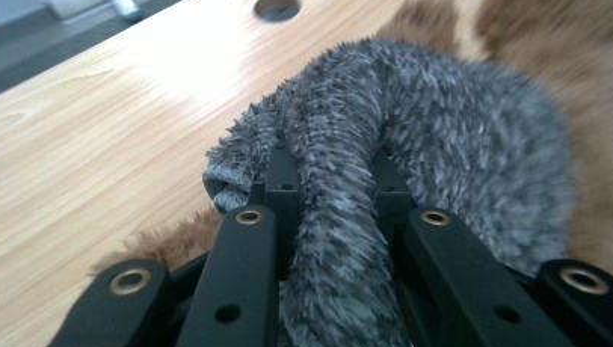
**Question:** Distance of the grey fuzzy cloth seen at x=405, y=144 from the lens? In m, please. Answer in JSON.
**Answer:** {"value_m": 0.116}

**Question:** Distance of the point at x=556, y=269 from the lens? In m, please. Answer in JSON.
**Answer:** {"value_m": 0.062}

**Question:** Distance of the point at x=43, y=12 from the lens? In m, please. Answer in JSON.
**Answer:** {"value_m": 1.350}

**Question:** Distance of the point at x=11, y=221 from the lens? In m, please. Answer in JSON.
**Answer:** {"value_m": 0.241}

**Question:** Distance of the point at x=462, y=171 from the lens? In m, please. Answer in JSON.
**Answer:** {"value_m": 0.118}

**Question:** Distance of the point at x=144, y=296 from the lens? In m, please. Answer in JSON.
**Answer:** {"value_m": 0.056}

